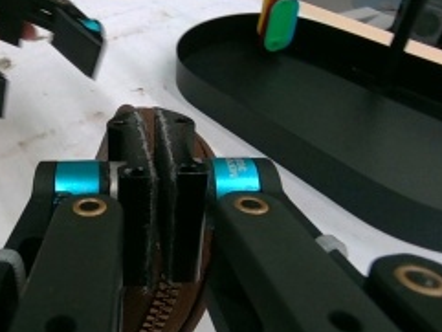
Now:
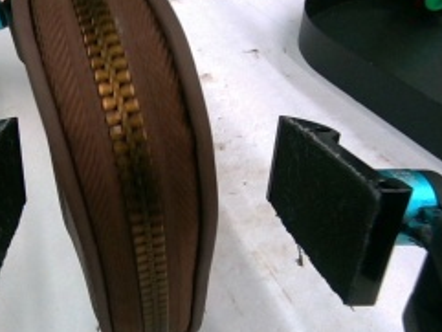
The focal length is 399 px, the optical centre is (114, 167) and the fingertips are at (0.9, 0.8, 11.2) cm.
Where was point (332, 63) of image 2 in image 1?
[202, 96]
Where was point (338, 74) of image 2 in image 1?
[207, 105]
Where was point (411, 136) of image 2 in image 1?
[266, 153]
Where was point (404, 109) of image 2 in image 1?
[256, 131]
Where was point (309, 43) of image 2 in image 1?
[183, 80]
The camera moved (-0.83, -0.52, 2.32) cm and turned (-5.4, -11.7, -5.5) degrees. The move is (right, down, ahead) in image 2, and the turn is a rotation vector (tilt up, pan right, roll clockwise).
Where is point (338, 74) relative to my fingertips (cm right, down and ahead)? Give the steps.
Same point in image 1: (207, 105)
Lens distortion: small
Without the rotation = (207, 105) rotated by (5.4, 11.7, 5.5) degrees = (309, 74)
Disparity in x = 309 - 338 = -29 px
Pixels from centre = 309 - 114 = 195 px
Depth = (focal length * move right - pixels from centre * move ahead) / disparity = (399 * (-0.83) - 195 * 2.32) / (-29) = (-331.17 - 452.4) / (-29) = -783.57 / (-29) = 27.0 cm
Right of the camera ≈ 15.3 cm
Down from the camera ≈ -6.4 cm
Offset = (right, down, depth) - fingertips = (15.3, -6.4, 27.0) - (0.9, 0.8, 11.2) = (14.4, -7.2, 15.8) cm
If I closed now, would that point be between the fingertips? no
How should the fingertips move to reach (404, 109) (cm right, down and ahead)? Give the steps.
Same point in image 1: (256, 131)
Lens distortion: small
Without the rotation = (256, 131) rotated by (5.4, 11.7, 5.5) degrees = (364, 106)
Disparity in x = 364 - 404 = -40 px
Pixels from centre = 364 - 114 = 250 px
Depth = (focal length * move right - pixels from centre * move ahead) / disparity = (399 * (-0.83) - 250 * 2.32) / (-40) = (-331.17 - 580) / (-40) = -911.17 / (-40) = 22.8 cm
Right of the camera ≈ 16.8 cm
Down from the camera ≈ -3.4 cm
Offset = (right, down, depth) - fingertips = (16.8, -3.4, 22.8) - (0.9, 0.8, 11.2) = (15.9, -4.2, 11.6) cm
If I closed now, would that point be between the fingertips? no
